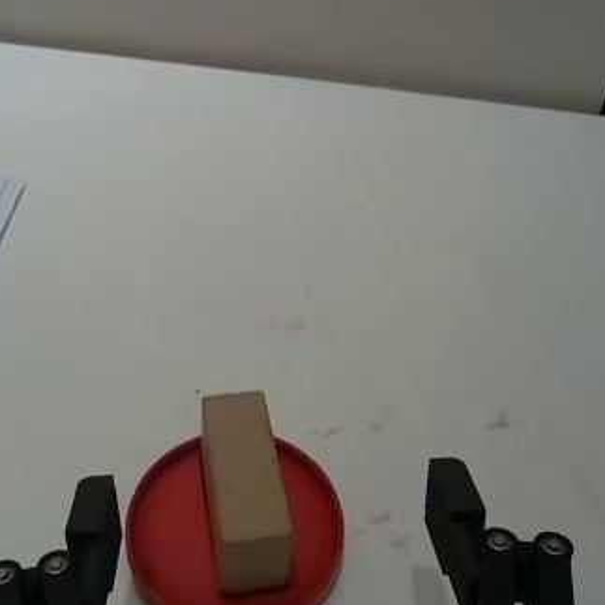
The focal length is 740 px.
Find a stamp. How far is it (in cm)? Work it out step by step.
Position in the image: (240, 484)
Edges: (234, 394), (259, 591)
Size in pixels = sqrt((259 - 234)**2 + (591 - 394)**2) = 199 px
Physical size ~ 6.2 cm
Depth = focal length * physical size / size in pixels = 740 * 6.2 / 199 = 23.1 cm
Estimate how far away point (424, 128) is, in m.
0.39
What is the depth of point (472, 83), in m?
0.41
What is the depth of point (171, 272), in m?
0.32
